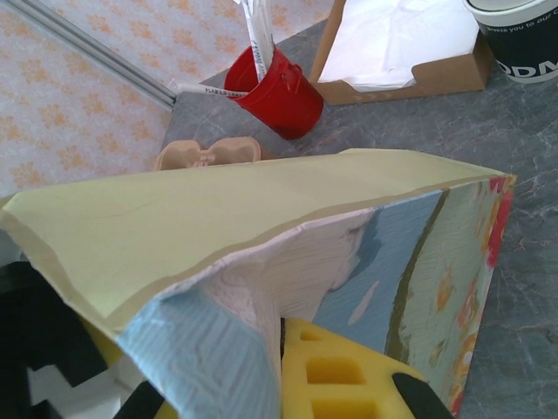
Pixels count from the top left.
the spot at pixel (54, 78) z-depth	74.5 cm
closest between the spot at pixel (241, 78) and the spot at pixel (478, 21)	The spot at pixel (478, 21)
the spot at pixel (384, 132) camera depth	42.3 cm
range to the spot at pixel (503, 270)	29.1 cm
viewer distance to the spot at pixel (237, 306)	6.3 cm
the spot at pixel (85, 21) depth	74.1 cm
